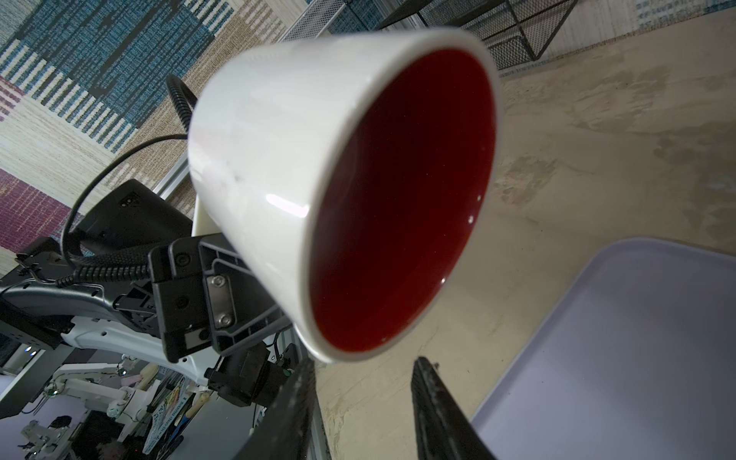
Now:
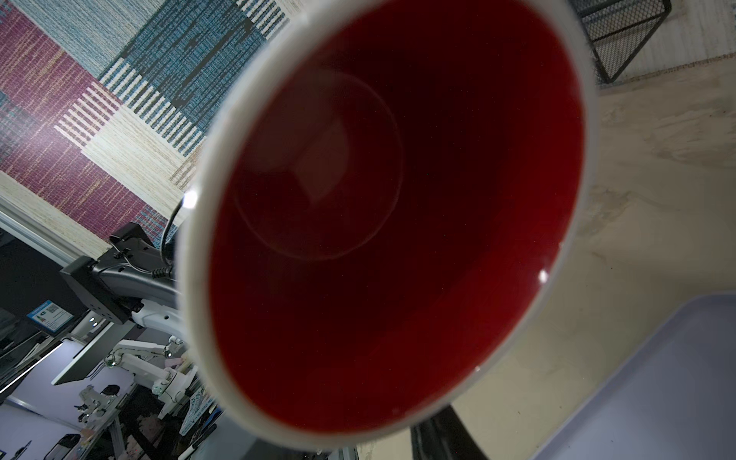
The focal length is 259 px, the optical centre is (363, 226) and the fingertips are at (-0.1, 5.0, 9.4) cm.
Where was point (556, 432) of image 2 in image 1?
[497, 383]
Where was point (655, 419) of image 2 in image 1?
[575, 358]
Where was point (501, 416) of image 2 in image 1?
[453, 377]
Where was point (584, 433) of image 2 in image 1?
[520, 380]
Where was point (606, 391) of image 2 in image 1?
[537, 340]
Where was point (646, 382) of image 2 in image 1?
[569, 328]
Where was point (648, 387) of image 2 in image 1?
[571, 332]
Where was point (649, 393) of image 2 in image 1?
[571, 336]
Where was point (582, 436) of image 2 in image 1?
[519, 382]
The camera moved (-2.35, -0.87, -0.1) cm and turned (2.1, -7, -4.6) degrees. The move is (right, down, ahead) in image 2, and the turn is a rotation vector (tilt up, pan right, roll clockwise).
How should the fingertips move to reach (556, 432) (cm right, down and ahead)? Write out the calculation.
Same point in image 1: (497, 383)
Lens distortion: small
Without the rotation = (497, 383) rotated by (-2.1, 7, 4.6) degrees = (529, 421)
Disparity in x = 529 - 556 = -27 px
Pixels from centre = 529 - 363 = 166 px
Depth = (focal length · move right - pixels from centre · move ahead) / disparity = (259 · (-2.35) - 166 · (-0.1)) / (-27) = (-608.65 - (-16.6)) / (-27) = -592.05 / (-27) = 21.9 cm
Right of the camera ≈ 16.3 cm
Down from the camera ≈ 16.4 cm
Offset = (right, down, depth) - fingertips = (16.3, 16.4, 21.9) - (-0.1, 5.0, 9.4) = (16.4, 11.4, 12.5) cm
Would closing now pinch that exact spot? no
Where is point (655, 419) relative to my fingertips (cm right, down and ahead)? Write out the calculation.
Same point in image 1: (575, 358)
Lens distortion: small
Without the rotation = (575, 358) rotated by (-2.1, 7, 4.6) degrees = (626, 407)
Disparity in x = 626 - 655 = -29 px
Pixels from centre = 626 - 363 = 263 px
Depth = (focal length · move right - pixels from centre · move ahead) / disparity = (259 · (-2.35) - 263 · (-0.1)) / (-29) = (-608.65 - (-26.3)) / (-29) = -582.35 / (-29) = 20.1 cm
Right of the camera ≈ 22.7 cm
Down from the camera ≈ 14.1 cm
Offset = (right, down, depth) - fingertips = (22.7, 14.1, 20.1) - (-0.1, 5.0, 9.4) = (22.8, 9.1, 10.7) cm
Would closing now pinch that exact spot? no
